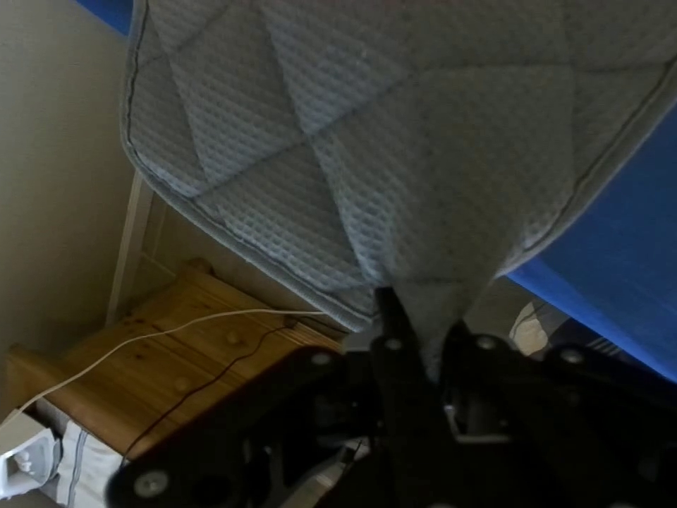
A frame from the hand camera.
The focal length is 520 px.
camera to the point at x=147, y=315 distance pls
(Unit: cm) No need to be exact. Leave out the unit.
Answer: 134
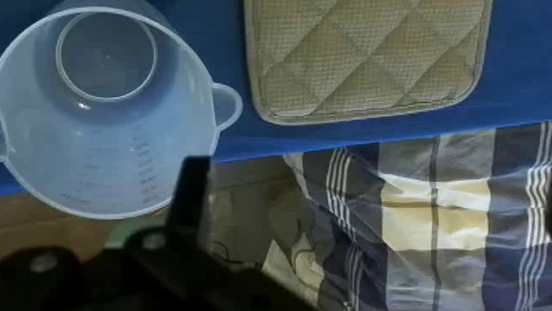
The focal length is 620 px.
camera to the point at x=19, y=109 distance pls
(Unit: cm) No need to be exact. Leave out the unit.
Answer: 39
